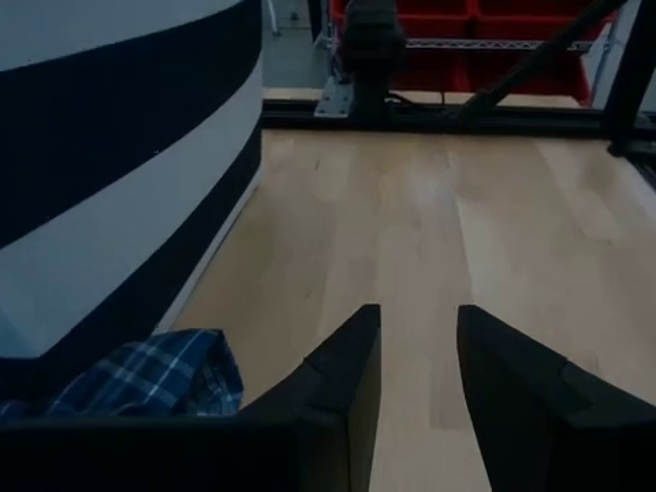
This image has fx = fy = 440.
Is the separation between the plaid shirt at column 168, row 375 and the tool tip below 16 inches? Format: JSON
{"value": true}
